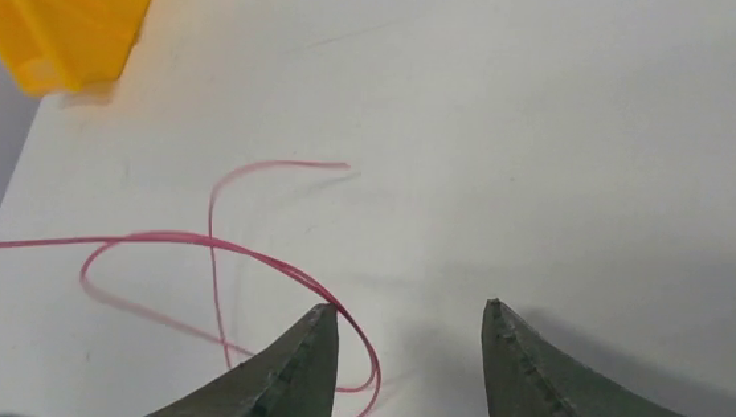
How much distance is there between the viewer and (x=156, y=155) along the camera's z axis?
1.191 feet

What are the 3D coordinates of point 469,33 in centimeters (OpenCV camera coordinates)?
(3.8, -6.5, 21.4)

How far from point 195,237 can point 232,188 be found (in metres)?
0.03

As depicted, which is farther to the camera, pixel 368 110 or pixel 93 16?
pixel 93 16

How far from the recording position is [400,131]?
22.0 centimetres

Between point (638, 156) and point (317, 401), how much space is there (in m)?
0.11

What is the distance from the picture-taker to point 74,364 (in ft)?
1.12

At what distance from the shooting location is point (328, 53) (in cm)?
27.2

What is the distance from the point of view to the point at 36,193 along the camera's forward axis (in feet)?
1.65

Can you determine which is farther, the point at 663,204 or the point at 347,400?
the point at 347,400

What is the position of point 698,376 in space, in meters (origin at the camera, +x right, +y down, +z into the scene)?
(0.076, 0.038, 0.122)

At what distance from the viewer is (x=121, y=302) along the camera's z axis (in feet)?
1.08

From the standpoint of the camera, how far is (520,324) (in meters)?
0.12

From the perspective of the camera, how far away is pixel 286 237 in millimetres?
245

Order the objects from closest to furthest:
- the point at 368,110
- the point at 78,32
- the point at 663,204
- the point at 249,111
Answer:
1. the point at 663,204
2. the point at 368,110
3. the point at 249,111
4. the point at 78,32

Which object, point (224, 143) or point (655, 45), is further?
point (224, 143)

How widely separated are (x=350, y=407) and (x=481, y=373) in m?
0.05

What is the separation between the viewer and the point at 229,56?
1.123ft

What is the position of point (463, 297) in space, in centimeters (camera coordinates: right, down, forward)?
(3.0, 2.8, 17.4)

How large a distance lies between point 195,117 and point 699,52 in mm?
272

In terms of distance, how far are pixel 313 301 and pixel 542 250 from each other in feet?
0.31

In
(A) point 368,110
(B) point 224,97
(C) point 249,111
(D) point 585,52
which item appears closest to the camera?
(D) point 585,52

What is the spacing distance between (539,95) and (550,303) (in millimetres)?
68
